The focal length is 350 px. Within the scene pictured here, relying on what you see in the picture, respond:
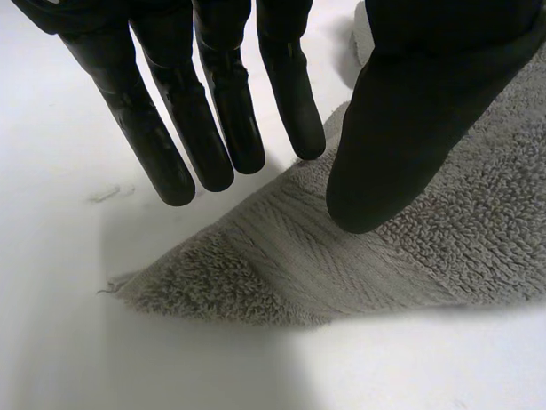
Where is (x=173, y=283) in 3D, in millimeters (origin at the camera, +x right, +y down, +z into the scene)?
(-41, 32, 143)

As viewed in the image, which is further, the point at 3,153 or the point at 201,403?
the point at 3,153

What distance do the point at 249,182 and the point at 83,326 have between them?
0.101m

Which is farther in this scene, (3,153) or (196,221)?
(3,153)

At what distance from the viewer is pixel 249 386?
0.122 m

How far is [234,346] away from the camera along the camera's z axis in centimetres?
13.2

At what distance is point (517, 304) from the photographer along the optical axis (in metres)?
0.131

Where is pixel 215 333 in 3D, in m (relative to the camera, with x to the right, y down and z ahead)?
(-0.023, 0.050, 0.136)

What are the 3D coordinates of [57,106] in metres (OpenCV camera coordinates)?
(-0.165, -0.076, 0.268)

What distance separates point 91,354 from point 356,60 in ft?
0.860

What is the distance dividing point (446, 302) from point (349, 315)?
0.122 feet

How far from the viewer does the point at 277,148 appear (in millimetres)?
205

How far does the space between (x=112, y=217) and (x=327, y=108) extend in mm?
149

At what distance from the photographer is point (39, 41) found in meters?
0.365

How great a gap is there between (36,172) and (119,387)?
151 mm

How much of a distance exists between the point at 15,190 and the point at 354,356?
207 millimetres

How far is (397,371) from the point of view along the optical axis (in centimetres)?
12.1

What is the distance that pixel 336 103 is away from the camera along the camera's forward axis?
238mm

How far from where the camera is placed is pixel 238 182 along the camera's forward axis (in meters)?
0.188

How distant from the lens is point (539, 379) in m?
0.115

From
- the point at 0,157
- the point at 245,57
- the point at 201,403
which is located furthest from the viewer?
the point at 245,57

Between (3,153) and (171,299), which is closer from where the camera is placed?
(171,299)

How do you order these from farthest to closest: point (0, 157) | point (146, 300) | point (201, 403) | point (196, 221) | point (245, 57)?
1. point (245, 57)
2. point (0, 157)
3. point (196, 221)
4. point (146, 300)
5. point (201, 403)
